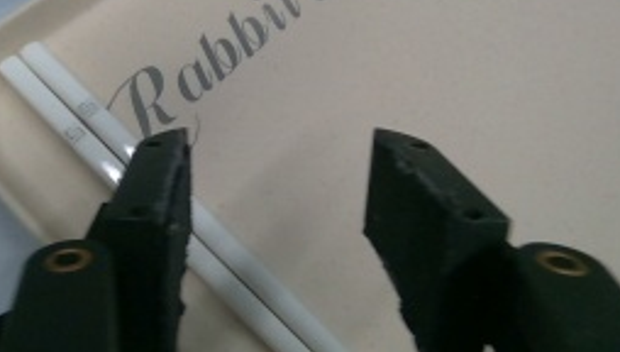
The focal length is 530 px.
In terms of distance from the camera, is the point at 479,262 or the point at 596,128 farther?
the point at 596,128

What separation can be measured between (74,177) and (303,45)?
87 mm

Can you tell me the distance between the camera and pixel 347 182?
164 millimetres

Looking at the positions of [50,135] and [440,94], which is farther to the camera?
[440,94]

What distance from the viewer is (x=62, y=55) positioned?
0.161 m

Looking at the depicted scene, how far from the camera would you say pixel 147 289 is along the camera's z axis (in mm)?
73

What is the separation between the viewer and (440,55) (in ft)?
0.623

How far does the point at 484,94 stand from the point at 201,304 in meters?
0.116

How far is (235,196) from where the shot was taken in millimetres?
155

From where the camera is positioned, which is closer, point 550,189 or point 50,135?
point 50,135

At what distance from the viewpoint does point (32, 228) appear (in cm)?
12.9

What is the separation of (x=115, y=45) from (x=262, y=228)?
3.07 inches

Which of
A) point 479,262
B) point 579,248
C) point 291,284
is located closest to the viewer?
point 479,262

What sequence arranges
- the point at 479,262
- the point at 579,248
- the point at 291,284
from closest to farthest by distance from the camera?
the point at 479,262
the point at 291,284
the point at 579,248

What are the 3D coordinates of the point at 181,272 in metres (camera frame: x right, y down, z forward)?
(-0.021, 0.015, 0.084)

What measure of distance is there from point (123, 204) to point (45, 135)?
9.3cm

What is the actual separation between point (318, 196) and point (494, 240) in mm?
86

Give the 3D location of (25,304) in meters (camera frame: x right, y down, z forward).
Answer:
(-0.033, 0.015, 0.058)

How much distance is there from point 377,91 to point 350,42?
21 mm

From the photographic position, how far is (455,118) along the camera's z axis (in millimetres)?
181

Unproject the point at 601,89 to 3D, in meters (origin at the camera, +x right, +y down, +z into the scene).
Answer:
(0.100, -0.031, 0.197)

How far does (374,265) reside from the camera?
0.512 feet

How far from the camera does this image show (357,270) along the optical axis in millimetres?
154
